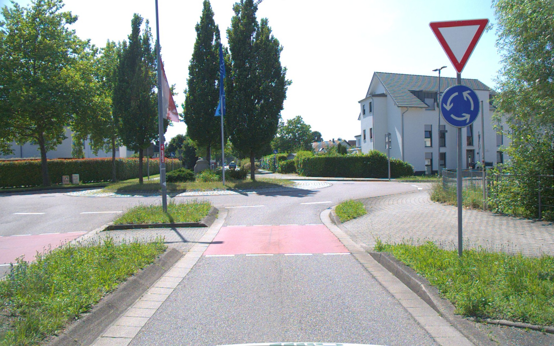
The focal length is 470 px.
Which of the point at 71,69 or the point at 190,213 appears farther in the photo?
the point at 71,69

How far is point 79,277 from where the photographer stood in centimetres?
552

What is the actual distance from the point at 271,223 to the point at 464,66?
734 cm

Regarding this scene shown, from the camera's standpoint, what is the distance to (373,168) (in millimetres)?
43535

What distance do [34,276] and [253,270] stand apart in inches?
118

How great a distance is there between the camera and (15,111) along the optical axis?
113 ft

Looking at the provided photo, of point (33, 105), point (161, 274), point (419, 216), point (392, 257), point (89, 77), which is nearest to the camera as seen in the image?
point (161, 274)

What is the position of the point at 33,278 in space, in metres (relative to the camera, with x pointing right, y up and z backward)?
(-2.71, -1.12, -5.09)

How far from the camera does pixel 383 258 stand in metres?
7.66

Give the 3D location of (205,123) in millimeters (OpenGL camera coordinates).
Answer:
(-5553, 3233, -33757)

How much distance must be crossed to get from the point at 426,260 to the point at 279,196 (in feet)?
49.0

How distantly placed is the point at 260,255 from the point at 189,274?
1468 mm

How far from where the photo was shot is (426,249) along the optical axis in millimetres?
7207

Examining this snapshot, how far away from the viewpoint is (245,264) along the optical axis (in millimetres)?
7463

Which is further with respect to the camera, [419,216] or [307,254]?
[419,216]

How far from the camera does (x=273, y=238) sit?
10.2m

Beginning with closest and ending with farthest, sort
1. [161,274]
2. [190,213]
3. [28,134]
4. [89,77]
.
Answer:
[161,274], [190,213], [89,77], [28,134]

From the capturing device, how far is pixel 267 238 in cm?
1022

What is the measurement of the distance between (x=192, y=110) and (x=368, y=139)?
25388 mm

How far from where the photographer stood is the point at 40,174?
46.6 m

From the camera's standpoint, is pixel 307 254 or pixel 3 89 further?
pixel 3 89

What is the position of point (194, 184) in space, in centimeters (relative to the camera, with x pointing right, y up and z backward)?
(-496, -76, -2638)

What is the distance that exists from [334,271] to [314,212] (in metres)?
8.68
